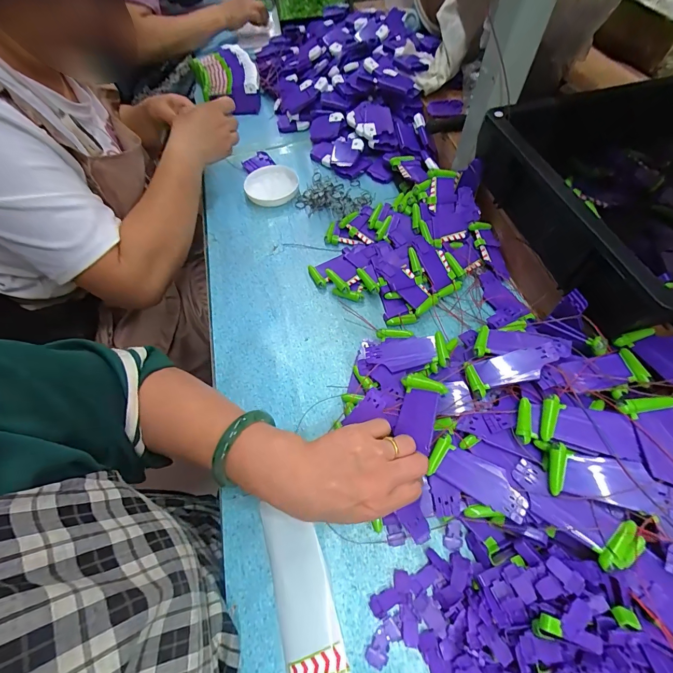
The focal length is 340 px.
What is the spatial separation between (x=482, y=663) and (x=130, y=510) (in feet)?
0.974

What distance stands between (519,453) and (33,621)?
0.356 meters

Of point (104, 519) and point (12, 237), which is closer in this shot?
point (104, 519)

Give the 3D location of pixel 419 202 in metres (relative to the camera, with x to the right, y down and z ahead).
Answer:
(0.122, -0.196, 0.495)

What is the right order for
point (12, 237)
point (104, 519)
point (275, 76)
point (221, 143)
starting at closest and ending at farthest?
1. point (104, 519)
2. point (12, 237)
3. point (221, 143)
4. point (275, 76)

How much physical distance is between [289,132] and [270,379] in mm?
540

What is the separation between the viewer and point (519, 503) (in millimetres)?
300

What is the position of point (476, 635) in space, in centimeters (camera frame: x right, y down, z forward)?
(11.3, 24.1, 27.3)

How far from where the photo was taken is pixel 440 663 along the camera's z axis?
0.274 meters

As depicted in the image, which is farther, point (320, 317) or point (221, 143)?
point (221, 143)

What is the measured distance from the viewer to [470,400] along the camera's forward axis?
361 millimetres

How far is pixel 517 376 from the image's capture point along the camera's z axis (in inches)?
13.35

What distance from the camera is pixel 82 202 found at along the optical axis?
1.388 feet

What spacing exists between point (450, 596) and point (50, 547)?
0.300m

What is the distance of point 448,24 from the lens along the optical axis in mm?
572

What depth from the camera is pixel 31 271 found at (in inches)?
20.54

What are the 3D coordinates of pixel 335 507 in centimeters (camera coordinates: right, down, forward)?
(-0.1, 14.1, 27.8)

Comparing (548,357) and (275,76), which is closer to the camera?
(548,357)

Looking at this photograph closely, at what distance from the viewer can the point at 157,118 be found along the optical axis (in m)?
0.595

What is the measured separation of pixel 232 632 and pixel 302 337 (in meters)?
0.294

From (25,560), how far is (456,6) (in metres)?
0.845

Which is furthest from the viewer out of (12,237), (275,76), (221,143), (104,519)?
(275,76)

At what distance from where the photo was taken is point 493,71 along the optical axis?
39.4 cm
